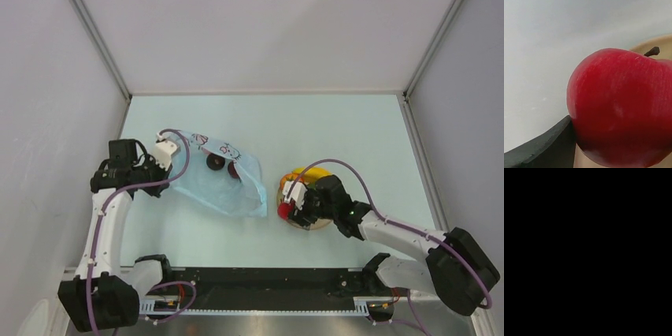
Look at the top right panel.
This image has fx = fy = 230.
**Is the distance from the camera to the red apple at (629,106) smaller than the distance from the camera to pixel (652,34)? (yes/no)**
yes

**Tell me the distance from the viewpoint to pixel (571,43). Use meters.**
0.200m

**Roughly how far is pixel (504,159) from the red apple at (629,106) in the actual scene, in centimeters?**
5.6cm

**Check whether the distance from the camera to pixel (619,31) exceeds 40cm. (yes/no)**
no

